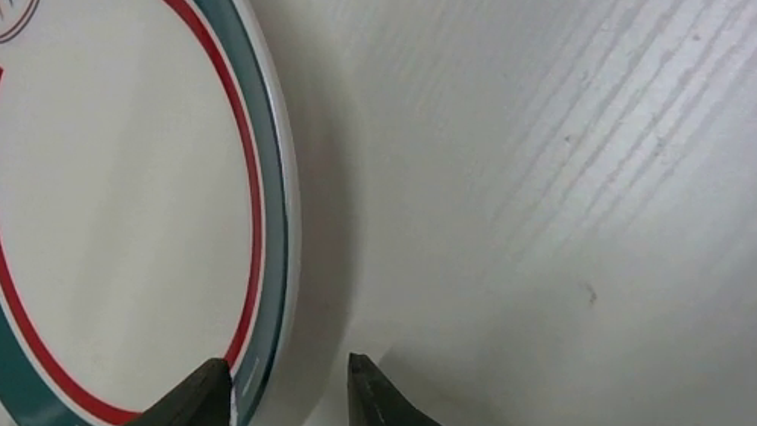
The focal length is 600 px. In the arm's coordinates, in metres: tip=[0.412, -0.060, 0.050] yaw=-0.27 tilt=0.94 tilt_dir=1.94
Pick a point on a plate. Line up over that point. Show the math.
Plate: pixel (109, 147)
Where the gripper would land: (338, 352)
Error right in the picture ≈ -0.092 m
Error up in the picture ≈ 0.061 m
Picture right, in the arm's axes = (cos(yaw), sin(yaw)) = (cos(-0.27), sin(-0.27)) = (0.964, -0.267)
Picture up, in the arm's axes = (-sin(yaw), cos(yaw)) = (0.267, 0.964)
Move = error right × picture right + error up × picture up = -0.092 × (0.964, -0.267) + 0.061 × (0.267, 0.964) = (-0.072, 0.083) m
Target = tip + move = (0.412, -0.060) + (-0.072, 0.083) = (0.340, 0.023) m
Distance to move = √((-0.072)² + 0.083²) = 0.110 m
Lined up to begin with (within 0.02 m)? 0.110 ≥ 0.02, so no
